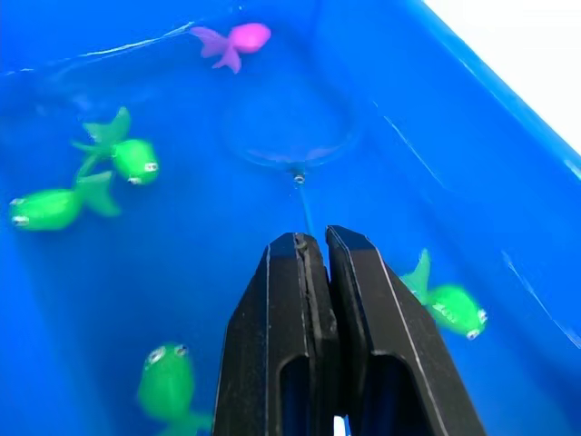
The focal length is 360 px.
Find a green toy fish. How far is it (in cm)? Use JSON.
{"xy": [448, 303], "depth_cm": 13.8}
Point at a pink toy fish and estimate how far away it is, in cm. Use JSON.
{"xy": [247, 38], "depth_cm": 18.4}
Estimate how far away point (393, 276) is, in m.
0.07
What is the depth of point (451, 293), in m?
0.14
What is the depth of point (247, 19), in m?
0.19
